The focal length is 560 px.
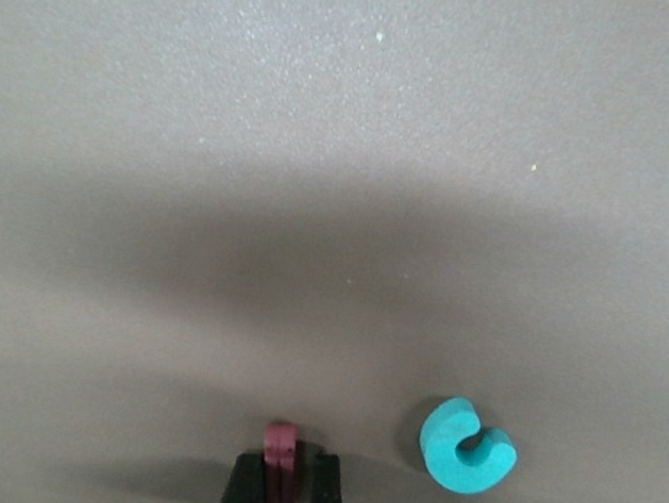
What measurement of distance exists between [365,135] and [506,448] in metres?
0.092

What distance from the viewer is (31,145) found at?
139 mm

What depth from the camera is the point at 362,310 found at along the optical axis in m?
0.149

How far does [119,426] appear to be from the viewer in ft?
0.503

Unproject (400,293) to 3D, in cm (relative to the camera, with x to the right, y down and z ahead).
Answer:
(1.7, 1.1, 14.8)

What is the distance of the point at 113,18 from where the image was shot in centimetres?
13.4

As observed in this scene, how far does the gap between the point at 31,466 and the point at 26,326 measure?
4.2cm

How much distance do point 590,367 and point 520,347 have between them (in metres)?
0.021

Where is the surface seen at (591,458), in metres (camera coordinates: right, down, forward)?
(0.074, 0.059, 0.159)

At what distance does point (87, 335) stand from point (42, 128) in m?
0.054

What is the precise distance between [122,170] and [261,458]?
8.6cm

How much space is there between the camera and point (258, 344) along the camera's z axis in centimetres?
15.0

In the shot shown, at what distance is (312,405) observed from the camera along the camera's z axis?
154 millimetres

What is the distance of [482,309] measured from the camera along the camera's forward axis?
0.491 feet

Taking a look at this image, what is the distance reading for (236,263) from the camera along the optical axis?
14.6cm

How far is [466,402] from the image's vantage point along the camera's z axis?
0.502 feet

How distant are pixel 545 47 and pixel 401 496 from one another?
126mm

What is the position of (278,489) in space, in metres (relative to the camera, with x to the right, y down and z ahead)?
(-0.015, 0.065, 0.150)
